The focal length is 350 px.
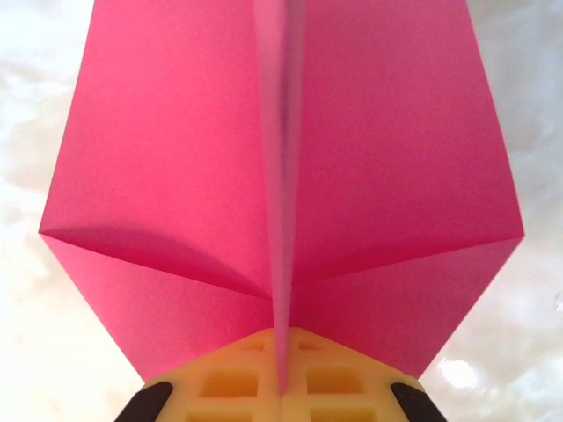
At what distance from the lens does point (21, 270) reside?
0.143 m

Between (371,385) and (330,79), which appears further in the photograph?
(330,79)

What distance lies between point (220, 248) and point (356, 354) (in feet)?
0.161

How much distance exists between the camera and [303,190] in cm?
10.3

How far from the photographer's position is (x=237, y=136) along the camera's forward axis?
4.11 inches

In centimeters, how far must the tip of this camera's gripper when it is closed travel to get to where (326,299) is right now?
1.7

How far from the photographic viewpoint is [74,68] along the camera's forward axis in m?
0.122

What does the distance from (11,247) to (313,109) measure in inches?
5.30

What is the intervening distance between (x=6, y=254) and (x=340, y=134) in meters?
0.144

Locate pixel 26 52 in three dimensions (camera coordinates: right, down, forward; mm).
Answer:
(-92, -59, 124)

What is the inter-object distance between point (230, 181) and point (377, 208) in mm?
44

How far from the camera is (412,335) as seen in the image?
100 millimetres

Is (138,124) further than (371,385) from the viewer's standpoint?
Yes

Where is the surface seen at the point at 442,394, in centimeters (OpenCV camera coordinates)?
(5.9, 6.6, 12.6)

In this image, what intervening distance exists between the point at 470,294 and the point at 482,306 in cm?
2.3

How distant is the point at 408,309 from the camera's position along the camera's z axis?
0.326ft

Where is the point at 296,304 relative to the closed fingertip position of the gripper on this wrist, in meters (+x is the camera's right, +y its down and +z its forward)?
(0.003, -0.010, 0.005)

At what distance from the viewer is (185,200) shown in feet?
0.342

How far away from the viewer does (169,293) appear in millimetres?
100

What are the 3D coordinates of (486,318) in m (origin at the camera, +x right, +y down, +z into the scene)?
(0.071, 0.036, 0.118)

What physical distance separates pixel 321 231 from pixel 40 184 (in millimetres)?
112

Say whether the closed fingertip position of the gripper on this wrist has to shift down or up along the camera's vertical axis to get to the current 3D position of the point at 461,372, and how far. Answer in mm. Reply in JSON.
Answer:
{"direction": "down", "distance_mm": 21}

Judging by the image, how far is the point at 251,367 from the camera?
70 mm

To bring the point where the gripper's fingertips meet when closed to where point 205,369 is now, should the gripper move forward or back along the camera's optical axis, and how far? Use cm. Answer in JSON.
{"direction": "back", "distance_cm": 2.5}
